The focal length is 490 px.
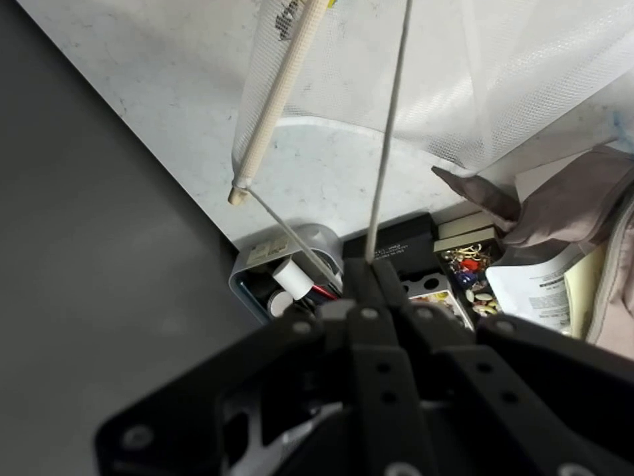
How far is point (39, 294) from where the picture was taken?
0.47m

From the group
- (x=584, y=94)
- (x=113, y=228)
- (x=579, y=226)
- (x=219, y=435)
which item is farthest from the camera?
(x=113, y=228)

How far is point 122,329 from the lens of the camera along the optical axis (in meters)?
0.52

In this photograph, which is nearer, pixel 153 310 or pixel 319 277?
pixel 153 310

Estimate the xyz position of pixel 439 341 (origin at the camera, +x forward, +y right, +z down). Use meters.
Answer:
(0.117, 0.028, 0.024)

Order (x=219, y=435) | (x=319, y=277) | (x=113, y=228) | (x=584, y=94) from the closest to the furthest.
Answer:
(x=219, y=435) → (x=584, y=94) → (x=113, y=228) → (x=319, y=277)

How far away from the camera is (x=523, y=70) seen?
0.46m

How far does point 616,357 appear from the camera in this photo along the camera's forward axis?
11.4 cm

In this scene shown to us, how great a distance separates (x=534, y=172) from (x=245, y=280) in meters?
0.36

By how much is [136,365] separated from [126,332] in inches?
1.50

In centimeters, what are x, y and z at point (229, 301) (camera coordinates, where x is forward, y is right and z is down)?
(64.1, -11.6, 8.4)

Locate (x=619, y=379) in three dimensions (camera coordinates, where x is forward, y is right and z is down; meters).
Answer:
(0.105, 0.061, 0.029)

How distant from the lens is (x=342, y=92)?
0.49 meters

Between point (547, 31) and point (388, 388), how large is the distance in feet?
1.43

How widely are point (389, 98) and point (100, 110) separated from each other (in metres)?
0.32

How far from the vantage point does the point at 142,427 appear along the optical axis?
0.09m

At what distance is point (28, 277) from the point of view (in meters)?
0.47

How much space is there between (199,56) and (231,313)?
32.4 cm

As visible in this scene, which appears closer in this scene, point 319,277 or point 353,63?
point 353,63

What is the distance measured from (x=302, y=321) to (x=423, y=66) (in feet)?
1.31

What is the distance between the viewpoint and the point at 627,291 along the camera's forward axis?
1.351ft

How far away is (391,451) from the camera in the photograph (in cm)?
7.5
